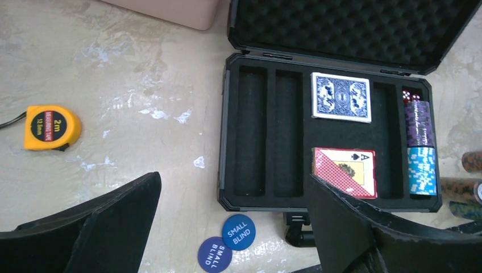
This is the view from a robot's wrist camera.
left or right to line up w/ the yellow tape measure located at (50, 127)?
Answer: That's left.
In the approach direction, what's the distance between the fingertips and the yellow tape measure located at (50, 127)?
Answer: 13.2 cm forward.
